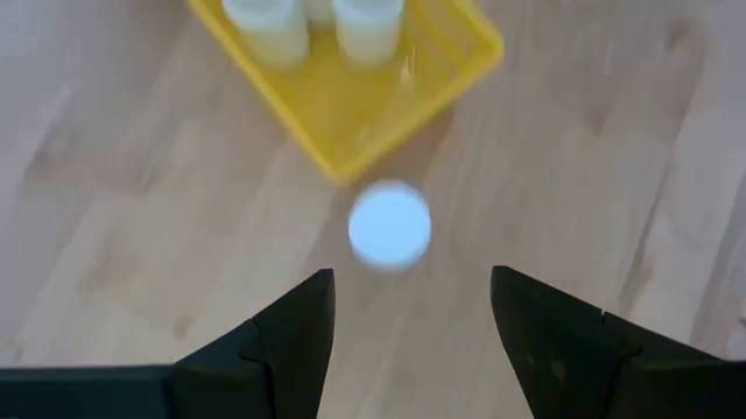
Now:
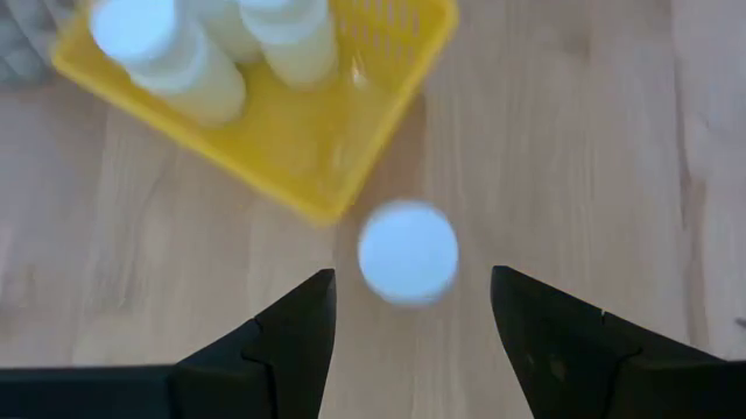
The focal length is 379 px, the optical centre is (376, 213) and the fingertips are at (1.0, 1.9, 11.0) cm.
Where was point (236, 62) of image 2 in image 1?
[309, 22]
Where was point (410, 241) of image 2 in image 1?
[392, 217]
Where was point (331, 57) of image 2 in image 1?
[390, 49]
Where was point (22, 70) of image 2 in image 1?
out of view
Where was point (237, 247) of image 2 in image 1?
[252, 175]
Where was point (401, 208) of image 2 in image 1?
[393, 189]
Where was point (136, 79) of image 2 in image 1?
[225, 6]
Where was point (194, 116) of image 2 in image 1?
[258, 53]
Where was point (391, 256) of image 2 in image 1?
[374, 224]
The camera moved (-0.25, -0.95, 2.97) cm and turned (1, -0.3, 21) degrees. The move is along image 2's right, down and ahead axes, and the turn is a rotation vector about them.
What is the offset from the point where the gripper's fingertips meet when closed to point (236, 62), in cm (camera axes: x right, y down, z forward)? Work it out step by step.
Same point in image 1: (309, 22)
Lens distortion: small
With the camera's turn undone = (309, 22) rotated by (-1, 0.3, -21) degrees = (249, 66)
Parallax in x = 249 - 236 = 13 px
Pixels from centre = 249 - 376 = -127 px
Depth = (focal length × move right - pixels from centre × move ahead) / parallax = (379 × (-0.25) - (-127) × 2.97) / 13 = (-94.75 - (-377.19)) / 13 = 282.44 / 13 = 21.7 cm
Right of the camera ≈ -8.1 cm
Down from the camera ≈ -8.8 cm
From the fingertips = (right, down, depth) - fingertips = (-8.1, -8.8, 21.7) - (1.0, 1.9, 11.0) = (-9.1, -10.7, 10.7) cm
Between the fingers? no
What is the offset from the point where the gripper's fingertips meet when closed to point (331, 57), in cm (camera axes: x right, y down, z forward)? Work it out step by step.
Same point in image 1: (390, 49)
Lens distortion: small
With the camera's turn undone = (390, 49) rotated by (-1, 0.3, -21) degrees = (334, 62)
Parallax in y = 62 - 57 = 5 px, too small to triangulate
Estimated depth ≈ 20.3 cm
Right of the camera = (x - centre x) × depth / focal length = (331 - 376) × 20.3 / 379 = -2.4 cm
Down from the camera = (y - centre y) × depth / focal length = (57 - 213) × 20.3 / 379 = -8.4 cm
From the fingertips = (right, down, depth) - fingertips = (-2.4, -8.4, 20.3) - (1.0, 1.9, 11.0) = (-3.4, -10.3, 9.3) cm
Between the fingers? no
